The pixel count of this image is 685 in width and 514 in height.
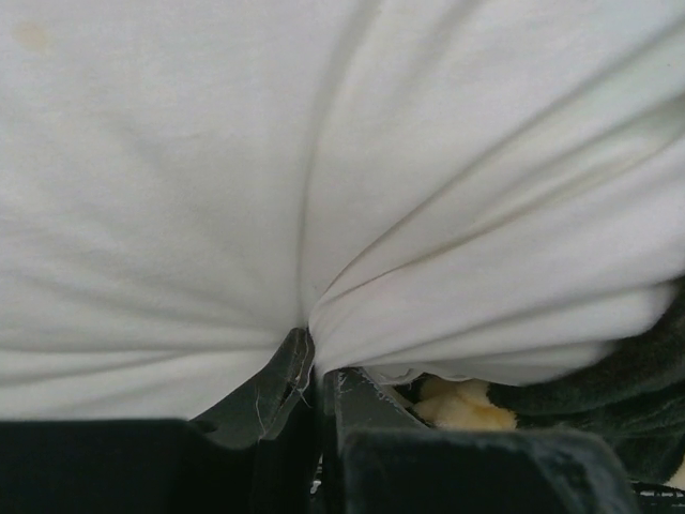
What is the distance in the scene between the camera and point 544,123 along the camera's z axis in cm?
11.9

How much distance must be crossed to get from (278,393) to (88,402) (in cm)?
12.0

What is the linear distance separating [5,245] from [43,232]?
0.63 inches

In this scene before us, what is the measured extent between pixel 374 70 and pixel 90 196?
3.94 inches

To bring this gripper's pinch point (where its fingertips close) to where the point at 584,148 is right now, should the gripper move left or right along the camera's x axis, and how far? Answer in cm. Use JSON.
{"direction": "right", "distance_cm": 7.0}

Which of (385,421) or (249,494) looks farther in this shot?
(385,421)

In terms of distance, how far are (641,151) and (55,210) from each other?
17.9 centimetres

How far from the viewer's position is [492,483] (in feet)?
0.101

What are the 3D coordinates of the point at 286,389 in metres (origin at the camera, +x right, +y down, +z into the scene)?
(-0.011, 0.027, 0.093)

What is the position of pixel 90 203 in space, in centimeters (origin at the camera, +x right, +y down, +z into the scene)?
(-8.3, -1.7, 15.2)

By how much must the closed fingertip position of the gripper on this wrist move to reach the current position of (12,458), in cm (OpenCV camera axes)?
(-1.7, -1.2, -11.6)

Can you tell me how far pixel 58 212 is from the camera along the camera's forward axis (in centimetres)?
15.4

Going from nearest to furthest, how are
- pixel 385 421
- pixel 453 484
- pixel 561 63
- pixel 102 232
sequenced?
pixel 453 484 < pixel 385 421 < pixel 561 63 < pixel 102 232

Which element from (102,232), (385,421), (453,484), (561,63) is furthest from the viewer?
(102,232)

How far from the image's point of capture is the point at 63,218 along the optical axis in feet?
0.507

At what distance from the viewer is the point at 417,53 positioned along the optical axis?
4.77 inches

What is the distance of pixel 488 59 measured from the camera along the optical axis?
0.119 m

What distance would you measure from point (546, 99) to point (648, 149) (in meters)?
0.030

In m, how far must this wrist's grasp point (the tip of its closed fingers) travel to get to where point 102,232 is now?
0.082

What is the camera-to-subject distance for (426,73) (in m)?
0.122

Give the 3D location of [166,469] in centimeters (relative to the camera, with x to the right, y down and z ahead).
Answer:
(-1.3, 1.5, 3.2)

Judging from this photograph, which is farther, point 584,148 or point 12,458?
point 584,148

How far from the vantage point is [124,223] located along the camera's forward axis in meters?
0.152

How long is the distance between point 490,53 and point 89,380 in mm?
174

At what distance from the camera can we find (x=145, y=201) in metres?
0.149

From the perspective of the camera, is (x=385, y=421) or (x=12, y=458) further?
(x=385, y=421)
